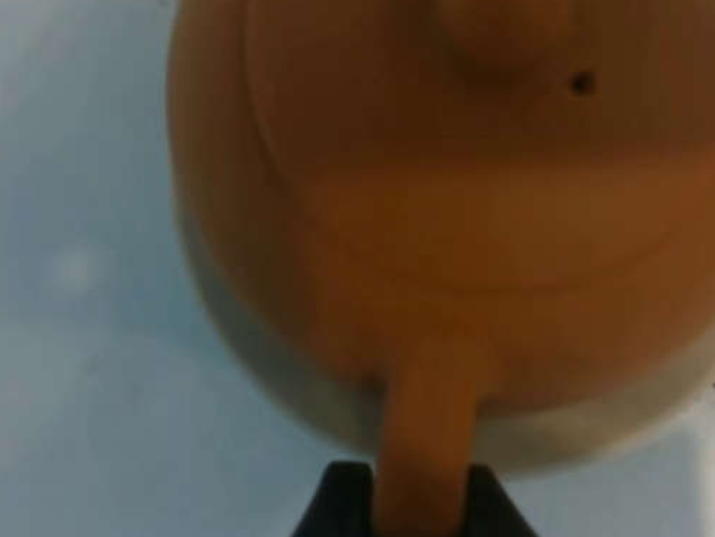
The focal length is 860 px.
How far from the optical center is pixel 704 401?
0.16 m

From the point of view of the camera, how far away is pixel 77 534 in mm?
174

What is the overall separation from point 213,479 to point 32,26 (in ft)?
0.32

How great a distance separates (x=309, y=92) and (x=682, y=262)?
52 millimetres

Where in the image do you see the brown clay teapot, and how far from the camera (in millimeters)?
[485, 178], 109 millimeters

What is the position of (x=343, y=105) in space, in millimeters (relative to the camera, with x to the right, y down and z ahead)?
(-2, -20, 109)

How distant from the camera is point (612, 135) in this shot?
109 mm

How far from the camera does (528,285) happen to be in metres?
0.11

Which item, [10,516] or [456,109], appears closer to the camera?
[456,109]

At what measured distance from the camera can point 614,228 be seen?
109mm

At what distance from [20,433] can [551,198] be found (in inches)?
4.72

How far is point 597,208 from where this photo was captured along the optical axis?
0.11 metres

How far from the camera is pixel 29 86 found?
0.579ft

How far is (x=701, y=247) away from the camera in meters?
0.11

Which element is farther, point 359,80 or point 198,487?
point 198,487

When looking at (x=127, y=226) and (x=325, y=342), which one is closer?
(x=325, y=342)

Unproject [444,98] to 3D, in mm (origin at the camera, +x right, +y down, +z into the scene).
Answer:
(11, -21, 109)

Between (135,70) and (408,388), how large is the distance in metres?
0.10
